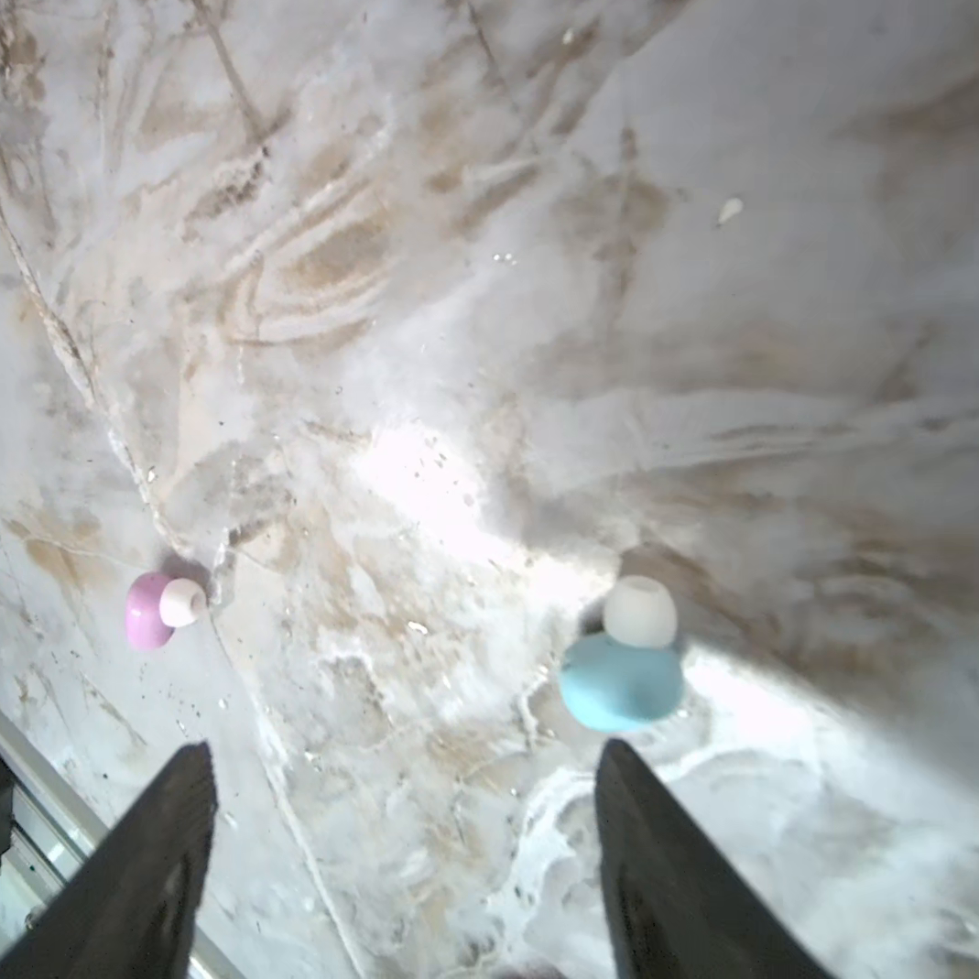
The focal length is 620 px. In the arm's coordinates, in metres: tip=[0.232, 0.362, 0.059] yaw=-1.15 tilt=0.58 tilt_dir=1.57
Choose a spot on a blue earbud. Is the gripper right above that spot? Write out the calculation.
Blue earbud: pixel (621, 687)
Where the gripper would land: (510, 641)
Error right in the image ≈ 0.024 m
Error up in the image ≈ 0.002 m
Image right, in the arm's axes = (cos(yaw), sin(yaw)) = (cos(-1.15), sin(-1.15)) = (0.408, -0.913)
Image up, in the arm's axes = (-sin(yaw), cos(yaw)) = (0.913, 0.408)
Move = error right * image right + error up * image up = 0.024 * (0.408, -0.913) + 0.002 * (0.913, 0.408) = (0.012, -0.021) m
Target = tip + move = (0.232, 0.362) + (0.012, -0.021) = (0.244, 0.341) m
Distance to move = sqrt(0.012^2 + (-0.021)^2) = 0.024 m
Lined up (within 0.02 m)? 0.024 >= 0.02, so no
